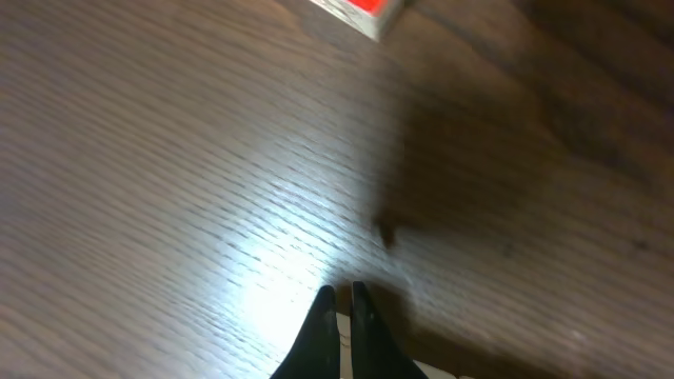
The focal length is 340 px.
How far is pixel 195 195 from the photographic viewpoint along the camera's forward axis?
0.128m

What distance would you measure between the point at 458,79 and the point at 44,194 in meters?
0.166

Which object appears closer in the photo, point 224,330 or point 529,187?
point 529,187

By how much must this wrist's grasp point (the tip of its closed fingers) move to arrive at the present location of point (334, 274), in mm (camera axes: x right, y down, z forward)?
(0, -3, 31)

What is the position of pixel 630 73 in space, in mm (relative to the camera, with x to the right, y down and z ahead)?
(85, -33, 97)

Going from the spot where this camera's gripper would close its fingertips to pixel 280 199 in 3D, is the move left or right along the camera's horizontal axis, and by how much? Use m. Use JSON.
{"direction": "left", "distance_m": 0.019}

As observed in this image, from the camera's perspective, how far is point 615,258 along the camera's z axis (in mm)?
108

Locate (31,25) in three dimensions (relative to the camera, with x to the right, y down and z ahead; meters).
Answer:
(-0.112, -0.060, 0.125)

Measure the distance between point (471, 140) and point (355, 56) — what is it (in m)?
0.046

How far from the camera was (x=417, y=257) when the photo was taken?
119 millimetres

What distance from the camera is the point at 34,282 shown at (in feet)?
0.494

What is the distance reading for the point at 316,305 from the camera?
0.260ft

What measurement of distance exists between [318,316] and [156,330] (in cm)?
10.7

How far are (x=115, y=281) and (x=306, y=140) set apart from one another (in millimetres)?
103

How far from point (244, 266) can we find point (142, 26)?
9.3cm

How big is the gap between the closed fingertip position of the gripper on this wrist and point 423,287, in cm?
4.1

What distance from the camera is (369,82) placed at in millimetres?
110

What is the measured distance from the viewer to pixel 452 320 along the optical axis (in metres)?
0.121

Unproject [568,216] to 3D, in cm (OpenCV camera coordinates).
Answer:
(7.5, 0.9, 10.8)

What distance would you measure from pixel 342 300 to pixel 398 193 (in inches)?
1.80

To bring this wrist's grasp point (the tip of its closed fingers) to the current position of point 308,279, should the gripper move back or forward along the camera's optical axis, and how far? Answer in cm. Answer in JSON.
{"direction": "forward", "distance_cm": 3.3}

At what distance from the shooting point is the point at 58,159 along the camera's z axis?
13.5 cm

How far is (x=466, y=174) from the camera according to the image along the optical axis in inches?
4.35

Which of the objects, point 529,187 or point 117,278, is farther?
point 117,278

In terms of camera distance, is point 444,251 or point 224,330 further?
point 224,330
